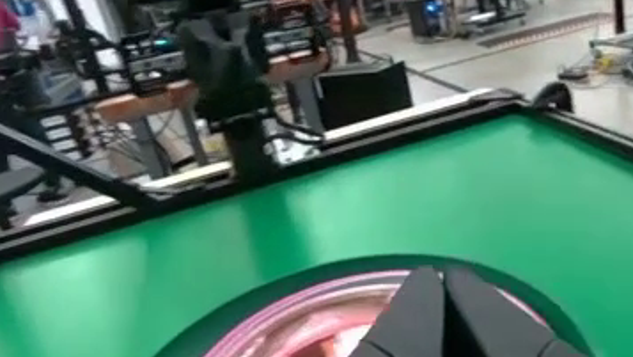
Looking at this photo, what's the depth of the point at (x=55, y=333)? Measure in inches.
20.3

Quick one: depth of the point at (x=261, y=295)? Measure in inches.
14.9

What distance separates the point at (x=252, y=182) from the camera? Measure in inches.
30.0

